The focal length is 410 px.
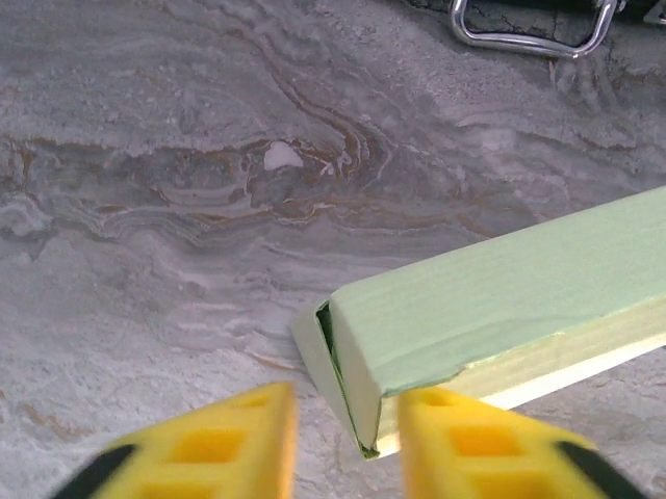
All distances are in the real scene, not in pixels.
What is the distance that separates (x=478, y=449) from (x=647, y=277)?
70mm

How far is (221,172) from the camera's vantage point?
0.225m

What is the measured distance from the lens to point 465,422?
6.9cm

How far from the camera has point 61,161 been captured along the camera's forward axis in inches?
8.51

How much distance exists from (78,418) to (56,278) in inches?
2.67

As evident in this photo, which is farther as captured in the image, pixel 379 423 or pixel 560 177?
pixel 560 177

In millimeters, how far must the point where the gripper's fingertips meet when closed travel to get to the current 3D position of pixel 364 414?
9

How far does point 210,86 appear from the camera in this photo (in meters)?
0.240

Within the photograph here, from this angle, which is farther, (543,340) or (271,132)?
(271,132)

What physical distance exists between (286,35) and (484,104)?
0.133 m

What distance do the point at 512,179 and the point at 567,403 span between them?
127mm

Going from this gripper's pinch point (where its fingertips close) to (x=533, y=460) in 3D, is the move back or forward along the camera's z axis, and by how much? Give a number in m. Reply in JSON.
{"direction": "back", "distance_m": 0.035}

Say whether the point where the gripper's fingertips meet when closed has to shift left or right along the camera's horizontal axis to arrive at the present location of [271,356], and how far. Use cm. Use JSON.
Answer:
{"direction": "left", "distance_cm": 3.4}

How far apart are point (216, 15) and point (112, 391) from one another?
8.91 inches

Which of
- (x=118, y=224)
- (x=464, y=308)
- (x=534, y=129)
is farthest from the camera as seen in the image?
(x=534, y=129)

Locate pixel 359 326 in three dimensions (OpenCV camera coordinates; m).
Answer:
(0.005, 0.018, 0.094)

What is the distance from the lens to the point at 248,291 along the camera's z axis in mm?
207

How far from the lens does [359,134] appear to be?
241 millimetres

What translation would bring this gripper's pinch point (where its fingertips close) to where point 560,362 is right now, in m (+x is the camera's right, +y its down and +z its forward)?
(0.057, -0.006, 0.013)

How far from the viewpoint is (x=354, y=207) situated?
0.227 meters

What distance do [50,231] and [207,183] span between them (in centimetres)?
8.1

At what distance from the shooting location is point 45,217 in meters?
0.207

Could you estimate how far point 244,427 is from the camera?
0.070 m

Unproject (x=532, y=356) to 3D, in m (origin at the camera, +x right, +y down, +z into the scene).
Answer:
(0.046, 0.025, 0.096)

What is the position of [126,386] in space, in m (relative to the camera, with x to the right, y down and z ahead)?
(-0.098, 0.063, 0.188)

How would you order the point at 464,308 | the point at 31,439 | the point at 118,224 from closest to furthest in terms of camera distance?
the point at 464,308 < the point at 31,439 < the point at 118,224
